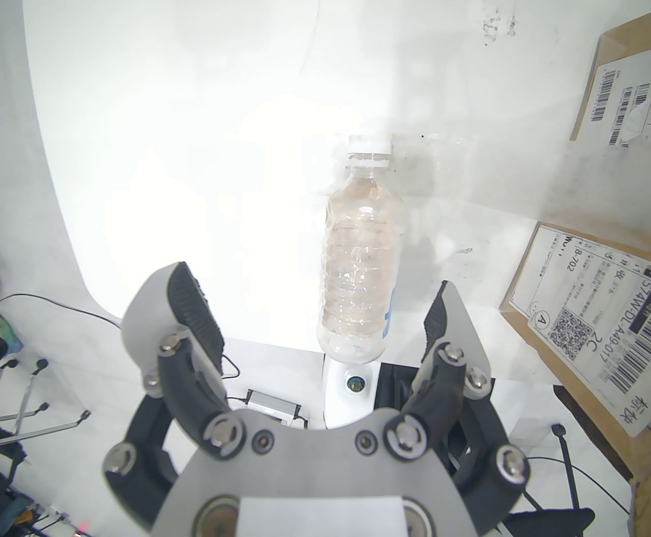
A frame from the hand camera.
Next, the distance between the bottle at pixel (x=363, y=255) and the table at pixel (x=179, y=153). Straight line: 19 centimetres.
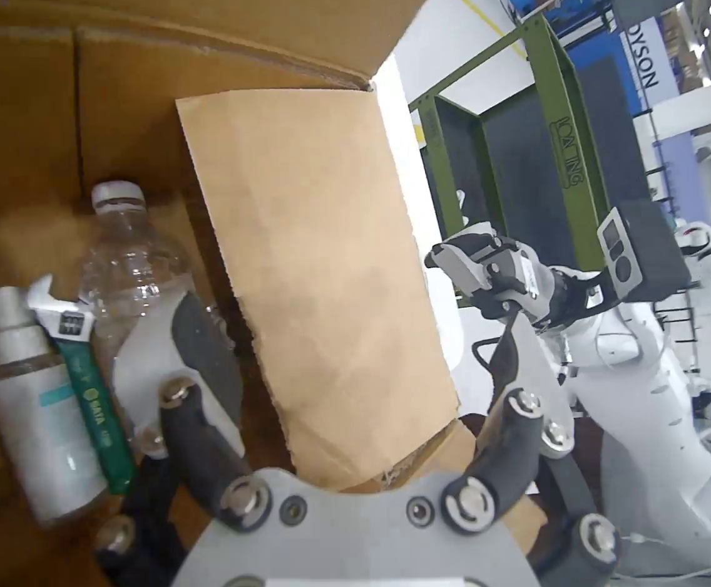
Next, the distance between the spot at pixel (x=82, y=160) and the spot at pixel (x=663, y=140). Straight line: 496 centimetres.
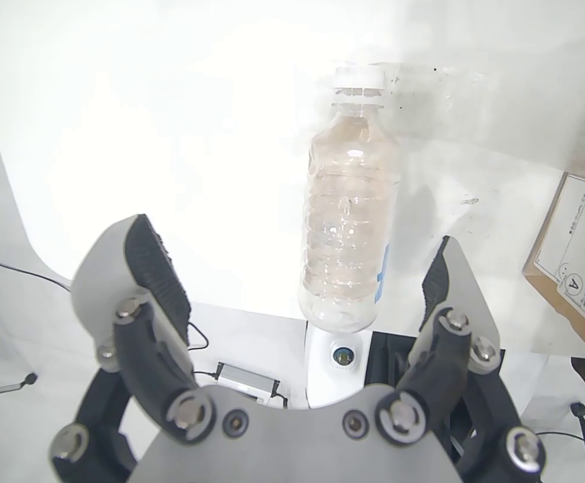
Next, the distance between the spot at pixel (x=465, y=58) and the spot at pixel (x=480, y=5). Straight line: 3 centimetres.
